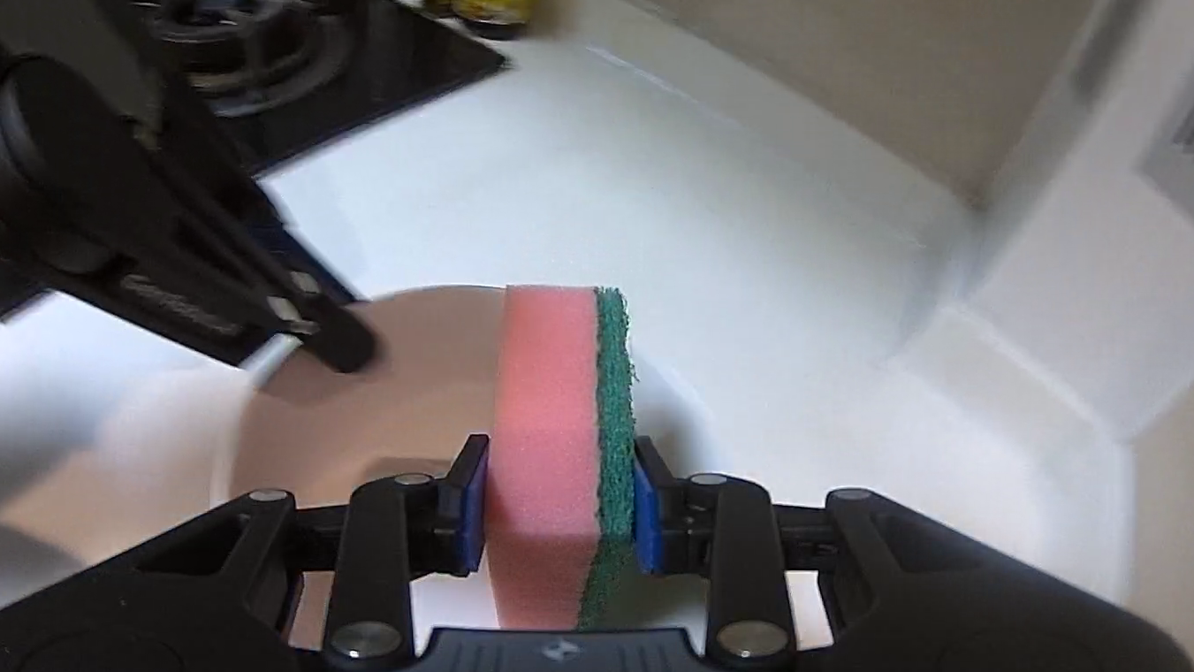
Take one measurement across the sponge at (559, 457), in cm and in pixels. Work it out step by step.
True span ≈ 2.7 cm
Edges: (490, 457), (631, 459)
Span in pixels = sqrt((631 - 490)^2 + (459 - 457)^2) = 141 px
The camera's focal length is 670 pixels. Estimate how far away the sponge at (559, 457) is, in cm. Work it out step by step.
Depth = focal length * true span / span in pixels = 670 * 2.7 / 141 = 12.8 cm
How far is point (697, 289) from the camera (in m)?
0.366
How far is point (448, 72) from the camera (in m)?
0.469
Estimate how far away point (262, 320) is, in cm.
13.6
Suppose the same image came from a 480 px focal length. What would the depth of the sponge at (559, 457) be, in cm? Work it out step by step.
Depth = focal length * true span / span in pixels = 480 * 2.7 / 141 = 9.2 cm
